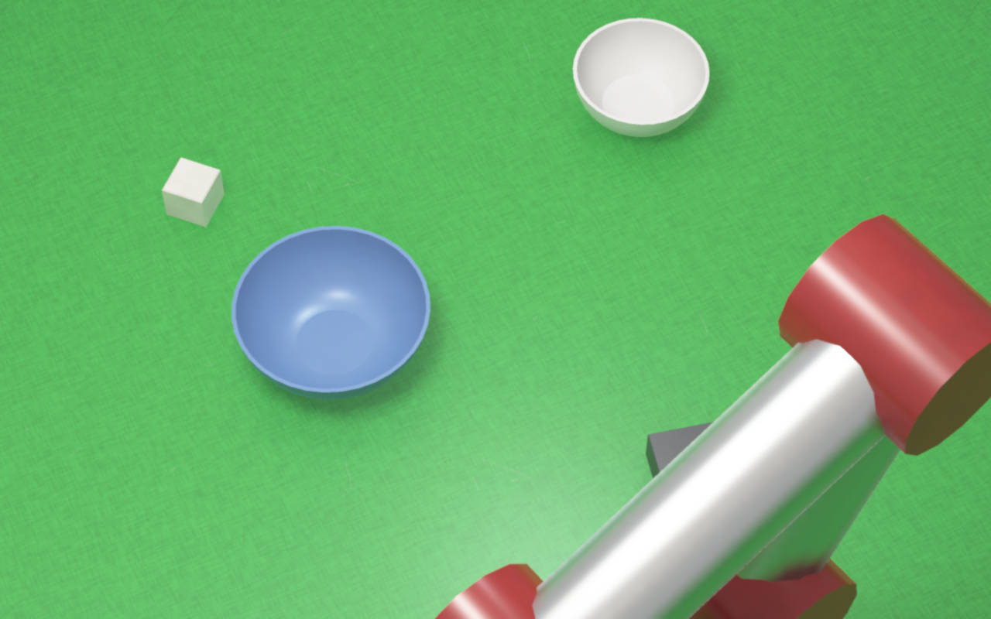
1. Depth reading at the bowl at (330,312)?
The camera is 5.8 feet from the bowl at (330,312).
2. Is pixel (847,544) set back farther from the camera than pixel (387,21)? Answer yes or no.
No.
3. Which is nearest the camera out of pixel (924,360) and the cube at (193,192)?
Pixel (924,360) is the nearer one.
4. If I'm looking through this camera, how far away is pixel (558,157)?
Around 6.1 feet.
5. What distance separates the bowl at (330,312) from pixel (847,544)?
My estimate is 1.4 feet.
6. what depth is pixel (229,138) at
Around 6.1 feet.
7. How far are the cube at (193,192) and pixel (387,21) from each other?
roughly 0.8 feet
